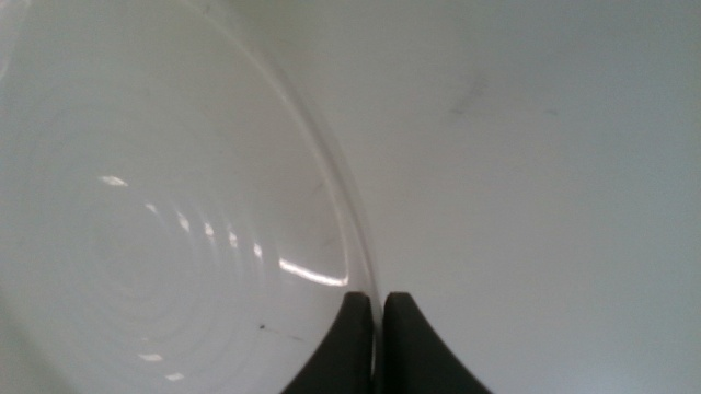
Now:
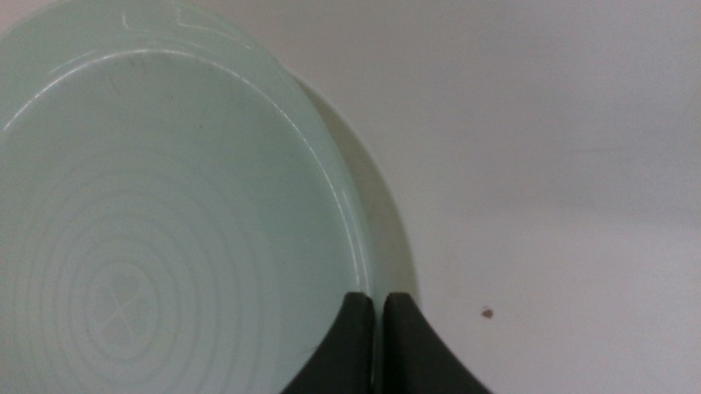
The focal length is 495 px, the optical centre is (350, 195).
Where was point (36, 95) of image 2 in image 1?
out of view
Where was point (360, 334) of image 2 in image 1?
on the gripper
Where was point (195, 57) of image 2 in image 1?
out of view
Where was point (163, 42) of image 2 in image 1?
out of view
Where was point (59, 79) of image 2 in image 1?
out of view
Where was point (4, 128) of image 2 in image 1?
out of view
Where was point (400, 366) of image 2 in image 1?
on the gripper
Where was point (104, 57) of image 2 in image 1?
out of view
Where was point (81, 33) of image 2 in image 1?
out of view
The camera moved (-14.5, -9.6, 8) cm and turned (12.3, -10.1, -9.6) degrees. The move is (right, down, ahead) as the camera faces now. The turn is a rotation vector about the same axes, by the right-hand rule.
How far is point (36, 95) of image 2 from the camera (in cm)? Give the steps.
Match in image 1: out of view, so can't triangulate
Depth ≈ 18.6 cm
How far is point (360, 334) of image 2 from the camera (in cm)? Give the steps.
Match in image 1: it moves with the camera, so can't triangulate
Depth ≈ 9.4 cm
